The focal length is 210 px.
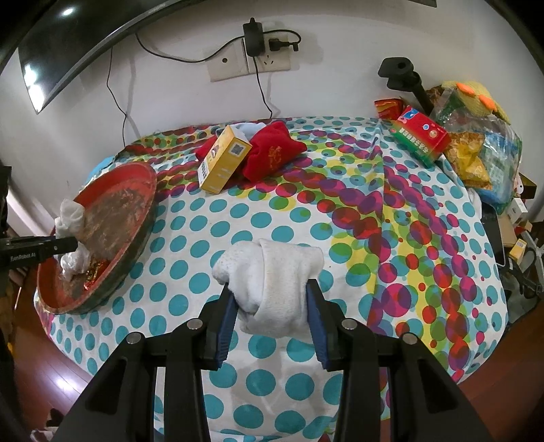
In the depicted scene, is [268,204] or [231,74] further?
[231,74]

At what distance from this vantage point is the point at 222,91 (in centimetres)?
37.6

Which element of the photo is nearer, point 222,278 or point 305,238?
point 222,278

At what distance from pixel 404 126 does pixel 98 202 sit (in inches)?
25.50

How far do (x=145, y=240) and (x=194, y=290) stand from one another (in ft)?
0.38

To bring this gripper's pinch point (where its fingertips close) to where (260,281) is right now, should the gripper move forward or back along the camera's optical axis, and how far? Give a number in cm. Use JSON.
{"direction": "back", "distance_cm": 2.7}

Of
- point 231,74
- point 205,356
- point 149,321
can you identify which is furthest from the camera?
point 231,74

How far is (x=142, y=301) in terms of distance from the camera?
0.660 feet

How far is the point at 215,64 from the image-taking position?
0.32m

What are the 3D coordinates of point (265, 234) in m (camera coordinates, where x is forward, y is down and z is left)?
(0.236, 0.003, 0.007)

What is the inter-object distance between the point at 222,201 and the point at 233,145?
79 millimetres

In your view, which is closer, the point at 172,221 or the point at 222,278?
the point at 222,278

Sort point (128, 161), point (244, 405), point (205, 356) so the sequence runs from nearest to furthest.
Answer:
point (205, 356) → point (244, 405) → point (128, 161)

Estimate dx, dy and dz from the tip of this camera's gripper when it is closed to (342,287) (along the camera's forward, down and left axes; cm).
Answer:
(5.2, 1.6, -6.5)

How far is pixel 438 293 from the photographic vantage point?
0.16 meters

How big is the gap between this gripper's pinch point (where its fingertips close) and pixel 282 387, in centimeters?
9.2

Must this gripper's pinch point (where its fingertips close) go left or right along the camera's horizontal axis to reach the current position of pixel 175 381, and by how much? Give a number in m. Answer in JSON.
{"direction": "left", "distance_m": 0.030}

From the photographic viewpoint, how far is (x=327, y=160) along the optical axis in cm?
30.7

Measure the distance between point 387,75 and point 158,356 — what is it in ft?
1.64

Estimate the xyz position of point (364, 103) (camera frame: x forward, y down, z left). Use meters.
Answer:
(0.378, -0.290, -0.213)

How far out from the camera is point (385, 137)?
0.34 m

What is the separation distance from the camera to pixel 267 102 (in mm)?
400

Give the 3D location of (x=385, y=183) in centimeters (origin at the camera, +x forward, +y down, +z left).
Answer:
(26.1, -6.8, -16.1)

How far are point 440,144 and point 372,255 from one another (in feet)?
0.80

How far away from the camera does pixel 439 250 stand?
18.5 cm

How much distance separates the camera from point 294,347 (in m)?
0.16

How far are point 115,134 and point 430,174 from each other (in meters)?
0.75
